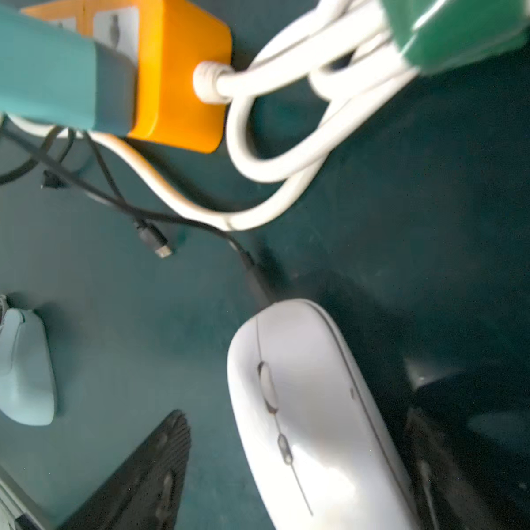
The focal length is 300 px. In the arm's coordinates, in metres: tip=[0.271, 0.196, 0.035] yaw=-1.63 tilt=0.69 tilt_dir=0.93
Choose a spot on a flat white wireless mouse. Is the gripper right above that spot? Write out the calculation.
Flat white wireless mouse: pixel (308, 403)
Spot straight below the gripper: (293, 428)
Offset right in the image ≈ 0.007 m
Offset up in the image ≈ 0.012 m
Image right, in the arm's axes = (cos(yaw), sin(yaw)) = (cos(-1.63), sin(-1.63)) = (-0.059, -0.998)
Image up, in the arm's axes = (-sin(yaw), cos(yaw)) = (0.998, -0.059)
Move = offset right × image right + offset up × image up = 0.007 × (-0.059, -0.998) + 0.012 × (0.998, -0.059) = (0.012, -0.008) m
Target = tip + move = (0.271, 0.196) + (0.012, -0.008) = (0.283, 0.188) m
Distance to move = √(0.012² + (-0.008)²) = 0.014 m
Lined up (within 0.02 m)? 0.014 < 0.02, so yes
